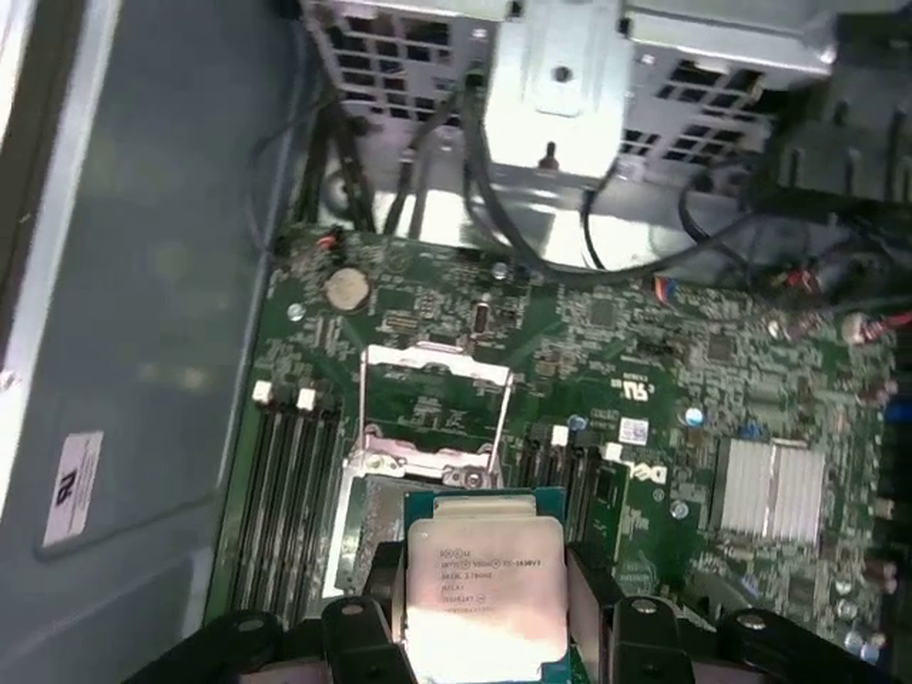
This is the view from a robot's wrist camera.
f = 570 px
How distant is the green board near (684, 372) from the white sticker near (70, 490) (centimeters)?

Straight line: 24.8 cm.

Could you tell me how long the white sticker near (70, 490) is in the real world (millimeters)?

My estimate is 32 mm.

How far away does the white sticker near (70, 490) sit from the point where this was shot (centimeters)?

It's 15.9 cm away.

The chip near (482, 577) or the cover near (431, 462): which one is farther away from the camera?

It would be the cover.

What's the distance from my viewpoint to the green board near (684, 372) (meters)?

0.270 m or so.

